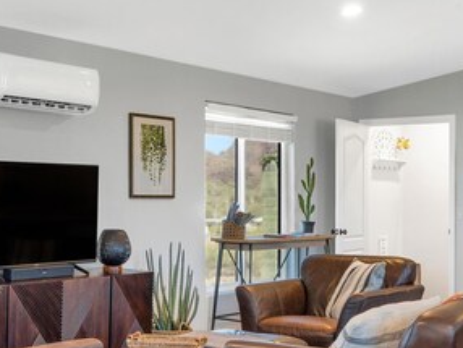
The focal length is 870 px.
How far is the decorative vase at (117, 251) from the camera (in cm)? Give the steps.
Opposite edges: (114, 228), (114, 273)
True size ≈ 29.4 cm
Size in pixels = 273 − 228 = 45 px
Distance from the camera = focal length × true size / size in pixels = 870 × 29.4 / 45 = 568.4 cm
